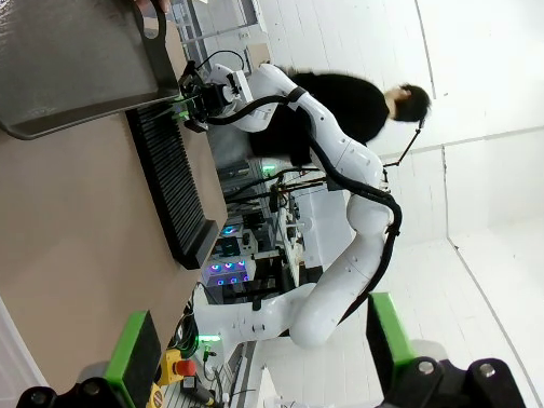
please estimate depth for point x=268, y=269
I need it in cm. Around 323cm.
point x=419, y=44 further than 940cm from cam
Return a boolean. False
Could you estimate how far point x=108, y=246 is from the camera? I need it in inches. Around 21in.
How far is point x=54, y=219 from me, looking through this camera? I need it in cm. Around 43cm.
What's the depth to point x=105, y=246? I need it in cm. Around 53cm.
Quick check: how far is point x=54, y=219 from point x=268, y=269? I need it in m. Around 2.86m.
